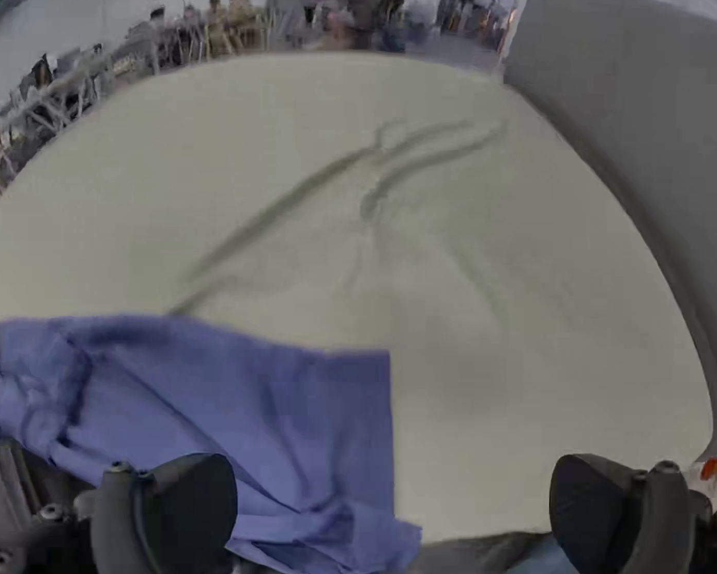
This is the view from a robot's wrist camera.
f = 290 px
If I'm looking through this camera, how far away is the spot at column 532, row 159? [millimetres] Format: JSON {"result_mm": 510}
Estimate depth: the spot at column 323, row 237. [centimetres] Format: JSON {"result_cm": 31.6}
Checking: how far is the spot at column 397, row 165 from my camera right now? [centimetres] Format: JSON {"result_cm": 42.0}
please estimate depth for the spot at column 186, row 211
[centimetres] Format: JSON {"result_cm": 33.9}
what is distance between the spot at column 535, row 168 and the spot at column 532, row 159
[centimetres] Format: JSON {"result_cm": 4.3}
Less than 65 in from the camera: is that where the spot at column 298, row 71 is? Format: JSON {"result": true}
